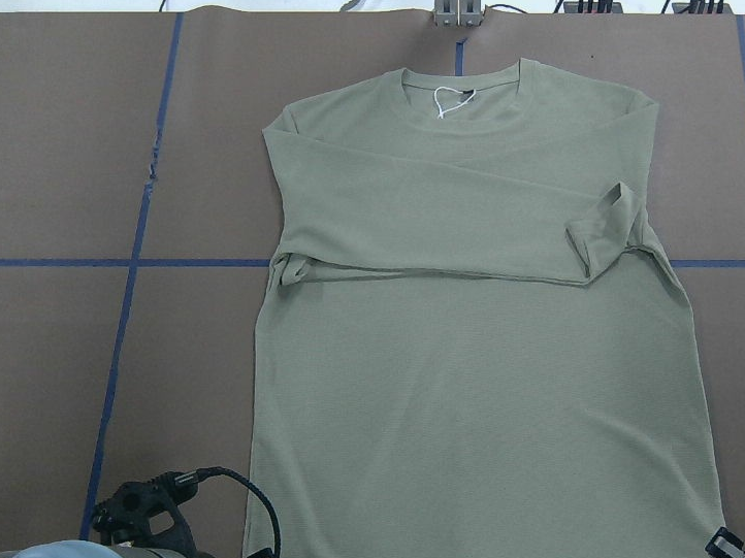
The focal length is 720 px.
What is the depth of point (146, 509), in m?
0.60
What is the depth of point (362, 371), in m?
0.85
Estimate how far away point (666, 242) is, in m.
0.91
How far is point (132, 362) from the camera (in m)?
0.85
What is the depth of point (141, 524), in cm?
58.8
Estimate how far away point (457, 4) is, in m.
0.99
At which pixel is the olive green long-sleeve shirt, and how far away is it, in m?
(522, 404), 0.835 m
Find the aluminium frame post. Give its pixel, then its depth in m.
(457, 2), 0.989 m
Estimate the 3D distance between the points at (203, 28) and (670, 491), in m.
0.88
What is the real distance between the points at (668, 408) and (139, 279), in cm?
65.8
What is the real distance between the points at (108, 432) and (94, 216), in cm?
29.5
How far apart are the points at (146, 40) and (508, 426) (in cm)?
75.5
